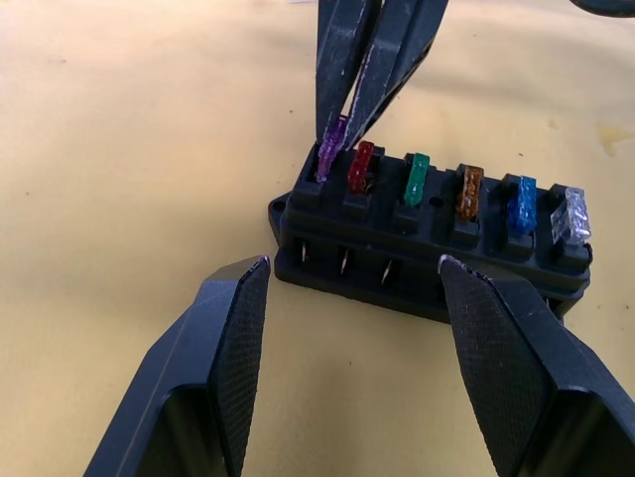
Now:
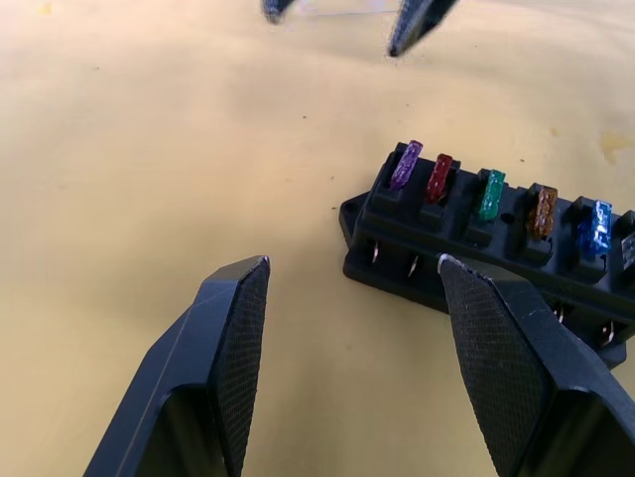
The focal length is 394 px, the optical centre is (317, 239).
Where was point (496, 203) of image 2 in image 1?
[421, 187]
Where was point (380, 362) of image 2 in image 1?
[315, 364]
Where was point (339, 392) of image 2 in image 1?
[271, 401]
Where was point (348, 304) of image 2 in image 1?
[282, 307]
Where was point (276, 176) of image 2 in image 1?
[205, 179]
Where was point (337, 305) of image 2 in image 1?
[271, 309]
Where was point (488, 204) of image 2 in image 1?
[413, 189]
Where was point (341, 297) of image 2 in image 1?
[275, 300]
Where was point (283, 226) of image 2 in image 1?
[212, 231]
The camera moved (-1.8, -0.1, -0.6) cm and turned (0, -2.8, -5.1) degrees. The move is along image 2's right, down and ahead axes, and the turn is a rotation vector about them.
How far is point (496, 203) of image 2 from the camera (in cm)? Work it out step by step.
Match in image 1: (421, 187)
Lens distortion: small
Corrected for the turn = (421, 187) rotated by (0, 2.8, 5.1) degrees = (446, 197)
Disparity in x = 446 - 496 = -50 px
Pixels from centre = 446 - 317 = 129 px
Depth = (focal length * move right - pixels from centre * move ahead) / disparity = (394 * (-1.8) - 129 * (-0.6)) / (-50) = (-709.2 - (-77.4)) / (-50) = -631.8 / (-50) = 12.6 cm
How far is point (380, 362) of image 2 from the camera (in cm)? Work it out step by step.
Match in image 1: (315, 364)
Lens distortion: small
Corrected for the turn = (315, 364) rotated by (0, 2.8, 5.1) degrees = (323, 364)
Disparity in x = 323 - 380 = -57 px
Pixels from centre = 323 - 317 = 6 px
Depth = (focal length * move right - pixels from centre * move ahead) / disparity = (394 * (-1.8) - 6 * (-0.6)) / (-57) = (-709.2 - (-3.6)) / (-57) = -705.6 / (-57) = 12.4 cm
